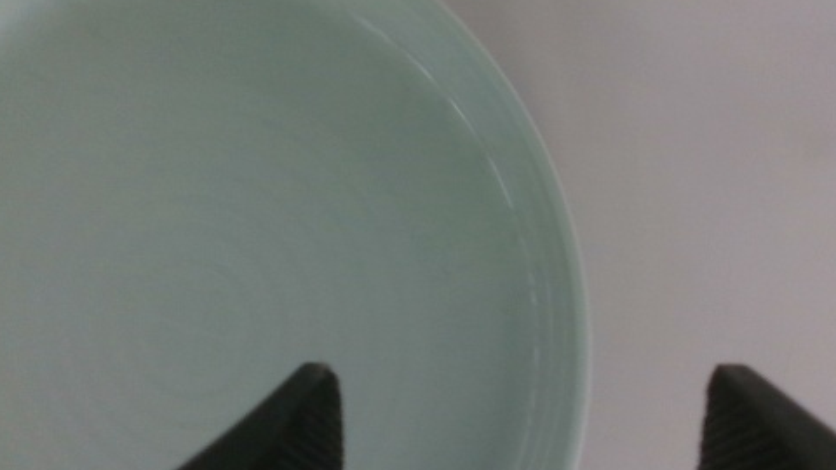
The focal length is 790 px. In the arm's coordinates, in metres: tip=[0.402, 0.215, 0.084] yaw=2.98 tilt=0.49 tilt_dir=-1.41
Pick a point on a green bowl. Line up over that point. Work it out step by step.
Green bowl: at (241, 195)
Spot straight below the gripper: (549, 384)
Offset right in the picture ≈ -0.070 m
Offset up in the picture ≈ 0.043 m
Picture right, in the arm's axes = (cos(yaw), sin(yaw)) = (cos(2.98), sin(2.98)) = (-0.987, 0.161)
Picture up, in the arm's axes = (-sin(yaw), cos(yaw)) = (-0.161, -0.987)
Move = offset right × picture right + offset up × picture up = -0.070 × (-0.987, 0.161) + 0.043 × (-0.161, -0.987) = (0.062, -0.054) m
Goal = tip + move = (0.402, 0.215) + (0.062, -0.054) = (0.464, 0.161) m
Length of the move = √(0.062² + (-0.054)²) = 0.082 m
Lined up before moving (within 0.02 m)? 0.082 ≥ 0.02, so no
